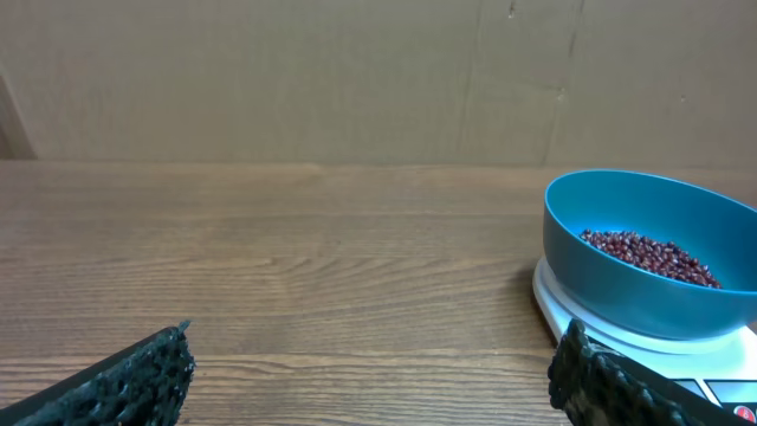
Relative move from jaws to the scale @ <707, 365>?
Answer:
right 0.229 m; down 0.138 m; forward 0.122 m
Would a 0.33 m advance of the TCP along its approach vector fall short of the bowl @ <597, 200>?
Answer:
no
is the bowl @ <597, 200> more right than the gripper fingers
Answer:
yes
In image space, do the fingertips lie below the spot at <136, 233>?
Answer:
yes
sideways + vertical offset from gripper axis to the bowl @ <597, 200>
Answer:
right 0.205 m; down 0.074 m
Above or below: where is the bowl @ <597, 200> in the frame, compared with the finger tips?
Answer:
above
